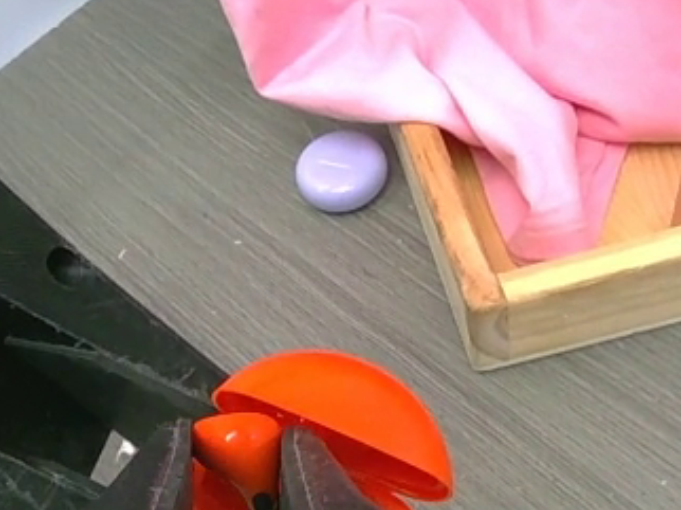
For point <553, 470> versus point <318, 267>, closer to the camera is point <553, 470>.
distance from point <392, 293> to point <318, 267> is roughly 43 mm
The distance between the lens and point <667, 170> is 423 mm.
From the viewpoint of this photo, point <443, 339> is 397 mm away.
Point <443, 339> and point <667, 170> sit about 137 mm from each other.
Of point <392, 293> and point <3, 255>, the one farther from the camera is point <392, 293>.
